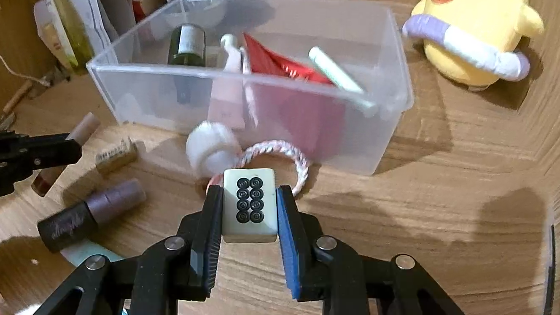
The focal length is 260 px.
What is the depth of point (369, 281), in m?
0.063
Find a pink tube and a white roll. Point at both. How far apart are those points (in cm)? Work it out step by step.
Pink tube: pixel (228, 90), depth ~ 16.7 cm
White roll: pixel (211, 147), depth ~ 17.0 cm
Gap in the image plane ~ 3.9 cm
Depth gap = 17.0 - 16.7 = 0.3 cm
Total distance = sqrt(gap in the image plane**2 + depth gap**2) = sqrt(3.9**2 + 0.3**2) = 3.9 cm
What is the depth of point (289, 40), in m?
0.293
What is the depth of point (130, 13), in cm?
33.8
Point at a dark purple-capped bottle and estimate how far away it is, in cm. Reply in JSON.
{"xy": [91, 217], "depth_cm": 14.9}
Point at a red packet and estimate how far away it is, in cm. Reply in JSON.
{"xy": [285, 69], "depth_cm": 19.2}
